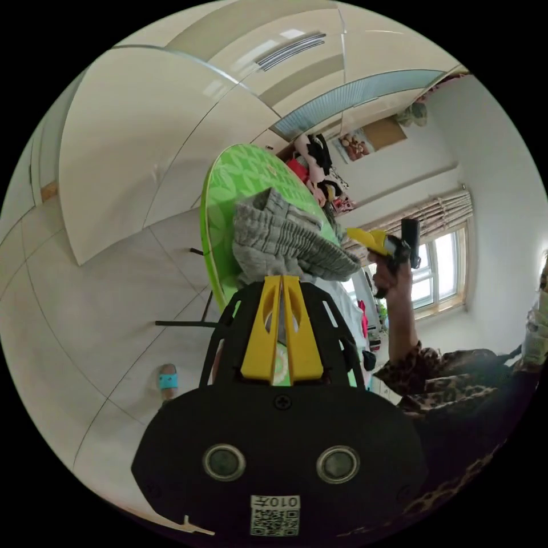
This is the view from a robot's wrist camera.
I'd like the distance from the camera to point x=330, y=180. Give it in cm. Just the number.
197
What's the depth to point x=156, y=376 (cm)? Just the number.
88
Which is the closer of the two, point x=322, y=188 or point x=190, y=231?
point x=190, y=231
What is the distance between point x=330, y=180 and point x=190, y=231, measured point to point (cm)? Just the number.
199
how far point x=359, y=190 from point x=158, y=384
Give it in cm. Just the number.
360
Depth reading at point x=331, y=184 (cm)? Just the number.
201
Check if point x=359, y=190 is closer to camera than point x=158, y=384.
no
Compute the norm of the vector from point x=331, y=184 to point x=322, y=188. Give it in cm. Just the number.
16
